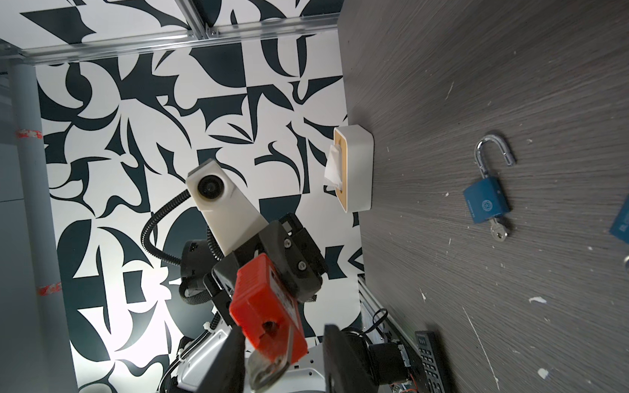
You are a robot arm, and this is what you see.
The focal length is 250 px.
Prompt: Where along the depth axis is the point at (443, 302), counting from the camera, in centimetres? Round it. Leave out the unit.
Response: 38

Prompt: I want to know how far the silver key at (266, 372) is from the camera. (in centimetres) Round it. Leave out the unit.
Response: 10

Prompt: Work out how far the point at (452, 85) is from the camera's viewpoint. (in centimetres) Round it. Leave out the unit.
Response: 31

Prompt: Work out whether the point at (374, 122) or the point at (308, 159) is the more distant one.
Response: point at (308, 159)

